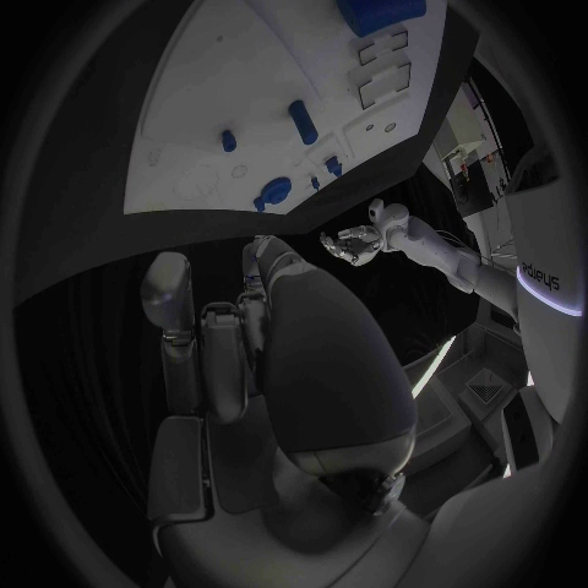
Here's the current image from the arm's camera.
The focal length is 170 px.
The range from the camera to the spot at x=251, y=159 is 19 cm.
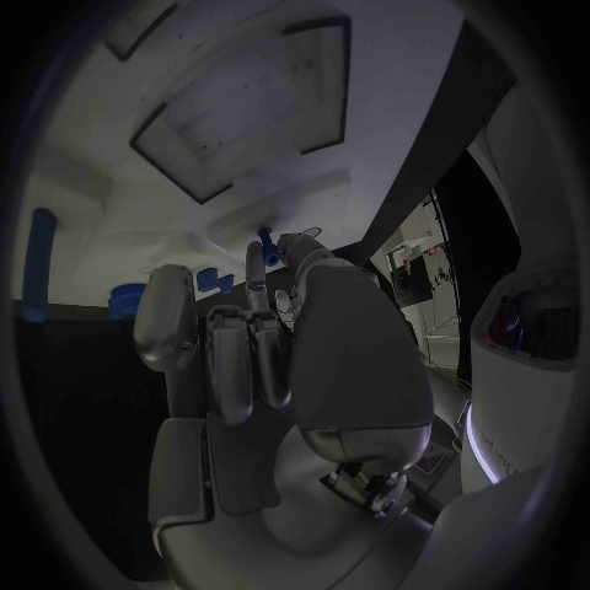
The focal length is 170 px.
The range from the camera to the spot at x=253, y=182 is 9 cm.
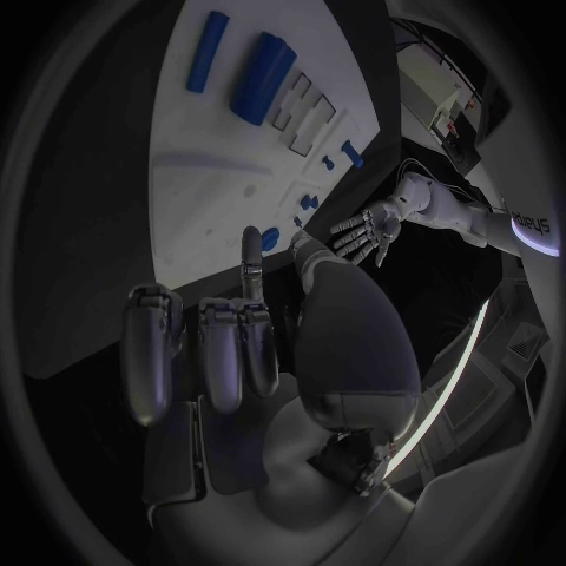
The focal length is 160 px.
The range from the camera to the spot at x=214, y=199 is 17 cm.
